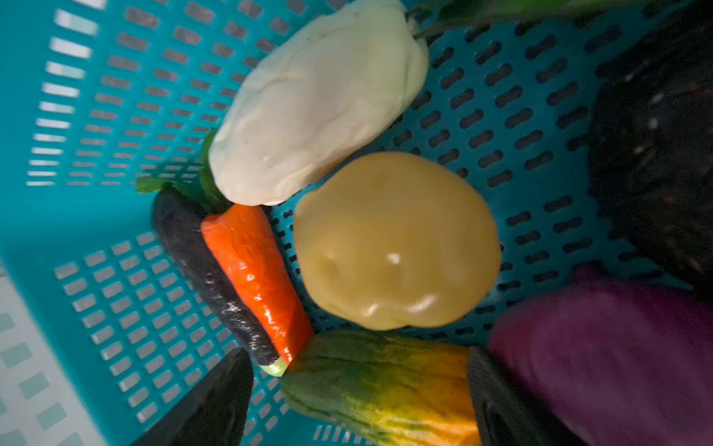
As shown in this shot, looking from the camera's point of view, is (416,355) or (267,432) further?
(267,432)

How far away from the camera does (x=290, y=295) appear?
0.617 ft

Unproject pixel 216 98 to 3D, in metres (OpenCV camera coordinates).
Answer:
(-0.072, -0.060, 0.138)

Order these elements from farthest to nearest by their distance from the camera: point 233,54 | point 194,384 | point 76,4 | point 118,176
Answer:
point 194,384, point 118,176, point 233,54, point 76,4

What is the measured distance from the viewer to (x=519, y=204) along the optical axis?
4.51 inches

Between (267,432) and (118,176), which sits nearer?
(118,176)

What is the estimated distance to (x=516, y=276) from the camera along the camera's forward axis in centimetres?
12.5

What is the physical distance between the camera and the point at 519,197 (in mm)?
114

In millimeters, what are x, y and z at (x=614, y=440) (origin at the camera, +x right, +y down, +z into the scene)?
(63, 50, 68)

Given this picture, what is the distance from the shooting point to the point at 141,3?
85 mm

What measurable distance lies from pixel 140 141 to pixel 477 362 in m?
0.188

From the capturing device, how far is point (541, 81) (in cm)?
9.8

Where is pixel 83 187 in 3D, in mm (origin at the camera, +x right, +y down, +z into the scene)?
(-175, -22, 176)

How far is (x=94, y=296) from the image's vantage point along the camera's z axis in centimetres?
18.3

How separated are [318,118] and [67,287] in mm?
199

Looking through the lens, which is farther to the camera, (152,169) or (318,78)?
(152,169)

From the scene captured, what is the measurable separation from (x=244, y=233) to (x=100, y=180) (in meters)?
0.098

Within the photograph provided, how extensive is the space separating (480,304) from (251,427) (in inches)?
7.40

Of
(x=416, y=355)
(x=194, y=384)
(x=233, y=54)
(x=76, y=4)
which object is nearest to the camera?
(x=76, y=4)

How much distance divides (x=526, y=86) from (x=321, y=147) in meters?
0.083

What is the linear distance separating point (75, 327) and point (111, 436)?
0.066 meters

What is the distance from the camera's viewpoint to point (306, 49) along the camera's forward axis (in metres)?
0.098

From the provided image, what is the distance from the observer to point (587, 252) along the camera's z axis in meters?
0.109
